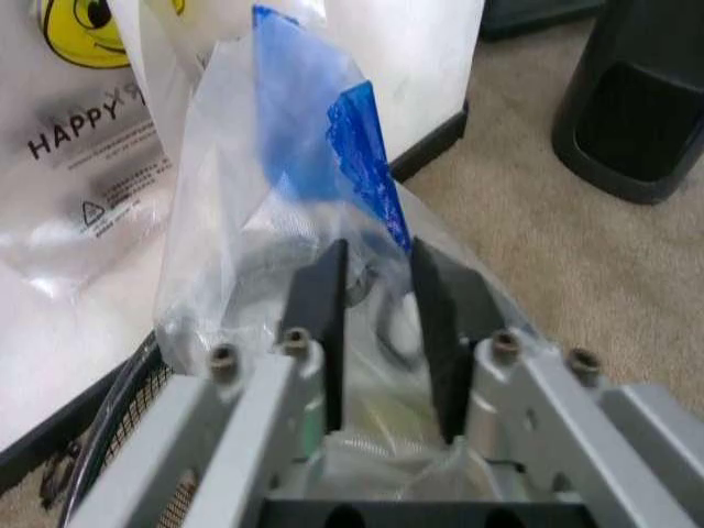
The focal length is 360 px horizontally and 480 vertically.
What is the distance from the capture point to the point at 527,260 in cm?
59.1

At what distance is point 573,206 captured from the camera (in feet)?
2.081

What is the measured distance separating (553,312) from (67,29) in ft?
2.015

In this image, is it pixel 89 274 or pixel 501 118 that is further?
pixel 501 118

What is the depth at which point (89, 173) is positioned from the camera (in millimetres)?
312

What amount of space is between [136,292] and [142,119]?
0.173 m

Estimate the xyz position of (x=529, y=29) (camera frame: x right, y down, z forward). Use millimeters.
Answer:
(440, -441, 873)

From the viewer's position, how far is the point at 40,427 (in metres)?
0.431

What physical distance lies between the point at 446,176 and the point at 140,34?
22.74 inches

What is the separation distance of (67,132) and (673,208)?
861 mm

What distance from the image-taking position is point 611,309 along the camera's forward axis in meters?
0.540

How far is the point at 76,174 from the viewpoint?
306mm

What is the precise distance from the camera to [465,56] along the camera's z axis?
0.606m

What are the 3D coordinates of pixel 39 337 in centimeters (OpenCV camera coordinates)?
(-32.6, 5.4, 36.9)

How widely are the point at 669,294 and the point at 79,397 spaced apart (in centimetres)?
84.1

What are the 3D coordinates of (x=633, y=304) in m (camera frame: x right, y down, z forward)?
(0.430, 0.041, 0.541)

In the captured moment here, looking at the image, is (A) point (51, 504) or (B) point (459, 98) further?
(B) point (459, 98)

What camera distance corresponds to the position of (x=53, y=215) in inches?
12.18

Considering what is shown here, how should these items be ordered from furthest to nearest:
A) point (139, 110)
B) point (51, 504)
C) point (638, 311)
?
point (638, 311), point (51, 504), point (139, 110)

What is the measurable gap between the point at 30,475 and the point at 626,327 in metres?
0.829

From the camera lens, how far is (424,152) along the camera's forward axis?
664 mm

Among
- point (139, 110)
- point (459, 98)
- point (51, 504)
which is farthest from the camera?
point (459, 98)

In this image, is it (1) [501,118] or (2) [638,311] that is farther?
(1) [501,118]
